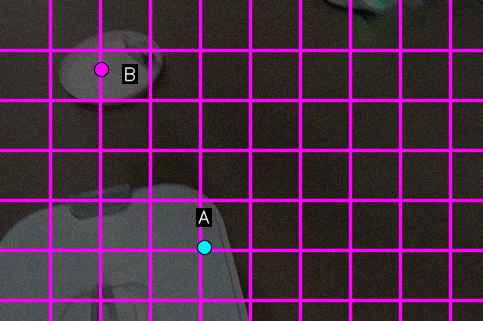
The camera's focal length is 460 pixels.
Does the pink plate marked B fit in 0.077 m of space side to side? no
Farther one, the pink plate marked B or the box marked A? the pink plate
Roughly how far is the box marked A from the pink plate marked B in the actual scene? approx. 0.480 m
